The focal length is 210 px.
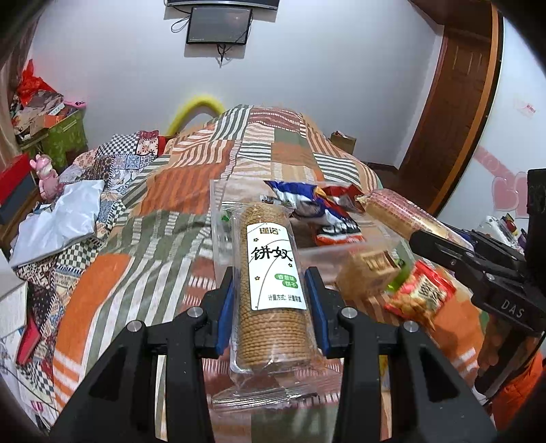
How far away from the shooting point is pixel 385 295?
0.831 feet

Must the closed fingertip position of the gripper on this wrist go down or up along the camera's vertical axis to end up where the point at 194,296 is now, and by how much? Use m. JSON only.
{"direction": "down", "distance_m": 0.056}

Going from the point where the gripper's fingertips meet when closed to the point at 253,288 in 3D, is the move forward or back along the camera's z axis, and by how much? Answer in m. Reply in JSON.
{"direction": "back", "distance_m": 0.037}

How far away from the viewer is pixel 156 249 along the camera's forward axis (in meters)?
0.27

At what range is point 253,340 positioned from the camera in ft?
0.25

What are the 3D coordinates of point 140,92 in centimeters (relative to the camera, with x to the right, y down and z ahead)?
(-93.7, -89.3, 104.3)

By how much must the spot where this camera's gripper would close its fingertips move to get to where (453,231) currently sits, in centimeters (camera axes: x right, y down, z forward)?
(16.0, -2.4, 0.5)

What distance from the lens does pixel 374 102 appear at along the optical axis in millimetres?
1540

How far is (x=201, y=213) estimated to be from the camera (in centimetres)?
34.1

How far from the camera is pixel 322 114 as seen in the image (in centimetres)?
155.9

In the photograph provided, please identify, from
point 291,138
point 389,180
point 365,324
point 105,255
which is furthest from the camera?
point 389,180

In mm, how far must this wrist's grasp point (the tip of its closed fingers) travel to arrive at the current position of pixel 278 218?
36

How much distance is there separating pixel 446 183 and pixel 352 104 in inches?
40.51

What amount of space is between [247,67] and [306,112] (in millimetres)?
598

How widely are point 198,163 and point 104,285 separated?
0.35 meters

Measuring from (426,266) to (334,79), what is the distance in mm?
1630

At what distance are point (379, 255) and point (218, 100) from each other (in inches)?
58.17

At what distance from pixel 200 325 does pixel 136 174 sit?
2.928ft

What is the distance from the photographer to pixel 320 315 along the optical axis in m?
0.08

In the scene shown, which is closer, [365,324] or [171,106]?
[365,324]

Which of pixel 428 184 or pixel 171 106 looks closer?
pixel 171 106

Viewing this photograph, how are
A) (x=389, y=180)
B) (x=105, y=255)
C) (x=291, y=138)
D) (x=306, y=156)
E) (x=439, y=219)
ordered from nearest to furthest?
(x=105, y=255) < (x=306, y=156) < (x=291, y=138) < (x=439, y=219) < (x=389, y=180)

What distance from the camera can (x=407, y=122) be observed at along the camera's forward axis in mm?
1759

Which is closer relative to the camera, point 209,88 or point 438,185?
point 209,88

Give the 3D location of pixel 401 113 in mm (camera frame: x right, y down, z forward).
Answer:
(1321, -1105, 1663)

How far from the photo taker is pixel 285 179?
396 mm

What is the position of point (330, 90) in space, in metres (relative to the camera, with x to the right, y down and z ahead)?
(0.458, -1.047, 1.409)
